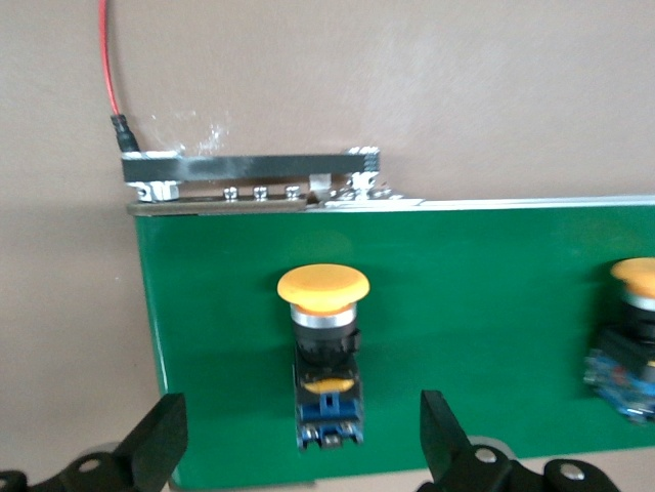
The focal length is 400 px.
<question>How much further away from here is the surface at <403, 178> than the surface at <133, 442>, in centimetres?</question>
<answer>about 13.8 centimetres</answer>
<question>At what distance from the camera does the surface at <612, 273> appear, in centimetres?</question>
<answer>about 20.4 centimetres</answer>
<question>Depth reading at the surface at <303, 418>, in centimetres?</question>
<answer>about 17.4 centimetres</answer>
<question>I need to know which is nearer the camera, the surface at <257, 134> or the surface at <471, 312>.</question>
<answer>the surface at <471, 312></answer>
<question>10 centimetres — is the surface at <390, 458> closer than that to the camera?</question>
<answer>no</answer>
